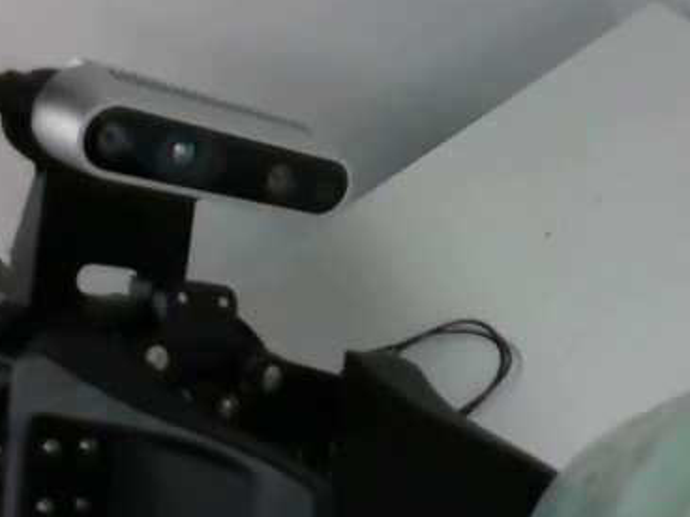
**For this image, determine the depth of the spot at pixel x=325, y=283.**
approximately 44.4 in

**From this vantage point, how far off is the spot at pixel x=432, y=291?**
approximately 40.0 in

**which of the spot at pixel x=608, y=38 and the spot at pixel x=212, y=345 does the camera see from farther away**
the spot at pixel x=608, y=38

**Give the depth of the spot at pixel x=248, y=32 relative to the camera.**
approximately 47.7 in

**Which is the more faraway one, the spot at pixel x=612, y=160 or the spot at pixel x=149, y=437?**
the spot at pixel x=612, y=160

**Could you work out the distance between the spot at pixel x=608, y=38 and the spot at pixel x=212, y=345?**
approximately 39.6 in

